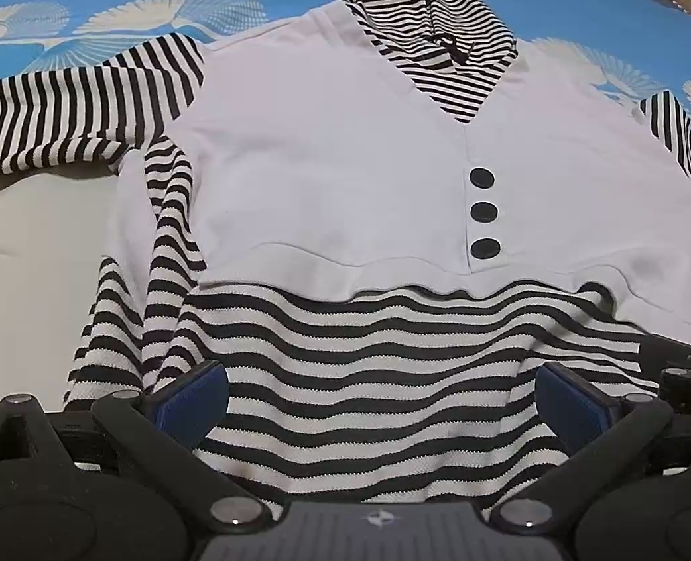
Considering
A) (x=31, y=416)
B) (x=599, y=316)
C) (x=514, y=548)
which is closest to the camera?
(x=514, y=548)

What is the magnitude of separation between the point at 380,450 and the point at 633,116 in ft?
1.667

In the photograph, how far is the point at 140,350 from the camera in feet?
0.771

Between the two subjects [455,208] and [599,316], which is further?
[455,208]

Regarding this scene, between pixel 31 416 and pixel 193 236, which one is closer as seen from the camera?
pixel 31 416

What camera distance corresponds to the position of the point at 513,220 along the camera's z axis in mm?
354

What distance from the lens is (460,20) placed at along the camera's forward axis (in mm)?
615

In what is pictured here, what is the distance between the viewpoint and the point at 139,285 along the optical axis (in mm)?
263

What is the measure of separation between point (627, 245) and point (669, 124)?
0.767 ft

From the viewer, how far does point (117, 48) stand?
0.490 m

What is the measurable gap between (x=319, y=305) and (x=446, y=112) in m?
0.264

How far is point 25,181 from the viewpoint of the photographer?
13.39 inches

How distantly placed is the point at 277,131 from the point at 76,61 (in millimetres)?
294

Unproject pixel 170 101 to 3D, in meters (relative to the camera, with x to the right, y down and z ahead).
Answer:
(-0.160, -0.158, 0.404)

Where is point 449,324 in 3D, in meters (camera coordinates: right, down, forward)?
(0.059, 0.025, 0.278)

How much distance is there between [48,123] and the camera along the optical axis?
37.6cm

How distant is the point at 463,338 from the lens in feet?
0.888

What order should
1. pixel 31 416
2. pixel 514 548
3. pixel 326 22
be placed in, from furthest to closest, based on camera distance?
pixel 326 22 → pixel 31 416 → pixel 514 548

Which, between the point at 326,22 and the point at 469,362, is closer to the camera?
the point at 469,362

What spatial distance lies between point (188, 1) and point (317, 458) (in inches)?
25.26

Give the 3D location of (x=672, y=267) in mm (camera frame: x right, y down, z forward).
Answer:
(266, -7, 339)

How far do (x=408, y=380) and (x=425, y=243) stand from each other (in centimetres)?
10.9

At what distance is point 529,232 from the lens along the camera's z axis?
0.347m
